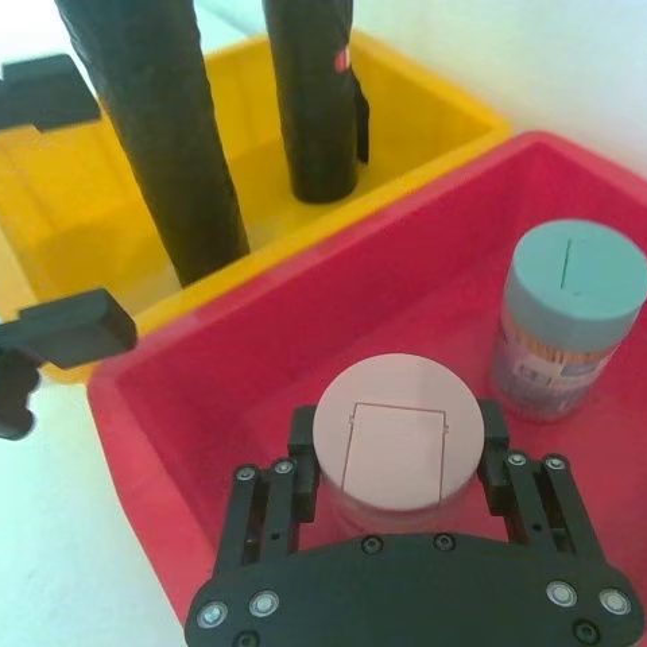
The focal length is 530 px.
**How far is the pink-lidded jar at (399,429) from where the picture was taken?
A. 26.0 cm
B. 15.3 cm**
B

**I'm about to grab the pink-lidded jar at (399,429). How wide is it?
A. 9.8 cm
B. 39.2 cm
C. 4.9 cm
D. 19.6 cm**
C

